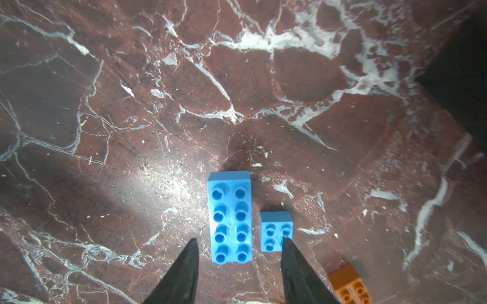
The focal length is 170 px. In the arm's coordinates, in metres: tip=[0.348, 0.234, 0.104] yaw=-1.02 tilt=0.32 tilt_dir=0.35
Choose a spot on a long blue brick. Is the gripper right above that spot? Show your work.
Long blue brick: at (230, 218)
Going straight down, the gripper lands at: (238, 218)
Error right in the picture ≈ -0.006 m
Error up in the picture ≈ -0.002 m
Picture right, in the arm's axes = (cos(yaw), sin(yaw)) = (cos(-1.02), sin(-1.02)) = (0.523, -0.852)
Picture up, in the arm's axes = (-sin(yaw), cos(yaw)) = (0.852, 0.523)
Move = error right · picture right + error up · picture up = -0.006 · (0.523, -0.852) + (-0.002) · (0.852, 0.523) = (-0.005, 0.004) m
New position = tip + move = (0.348, 0.234) + (-0.005, 0.004) = (0.343, 0.238) m
Distance to move = √((-0.005)² + 0.004²) = 0.006 m
Lined up (within 0.02 m)? 0.006 < 0.02, so yes
